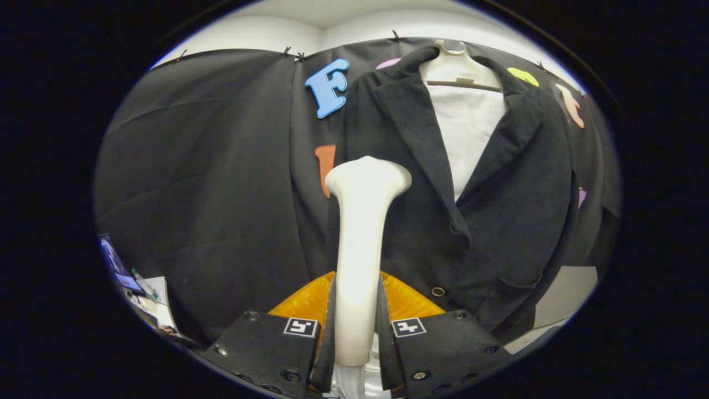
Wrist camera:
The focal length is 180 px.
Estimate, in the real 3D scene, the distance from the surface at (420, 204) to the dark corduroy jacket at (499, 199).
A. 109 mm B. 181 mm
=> A
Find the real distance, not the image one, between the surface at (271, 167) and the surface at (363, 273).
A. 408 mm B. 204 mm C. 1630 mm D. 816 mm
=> D
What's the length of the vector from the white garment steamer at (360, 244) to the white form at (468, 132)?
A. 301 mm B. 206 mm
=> B
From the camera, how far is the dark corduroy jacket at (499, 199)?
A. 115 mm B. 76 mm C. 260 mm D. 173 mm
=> D
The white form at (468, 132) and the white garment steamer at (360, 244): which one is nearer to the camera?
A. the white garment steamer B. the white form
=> A
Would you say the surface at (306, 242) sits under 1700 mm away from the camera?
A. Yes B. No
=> A
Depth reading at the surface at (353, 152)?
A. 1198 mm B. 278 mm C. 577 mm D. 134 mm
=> B
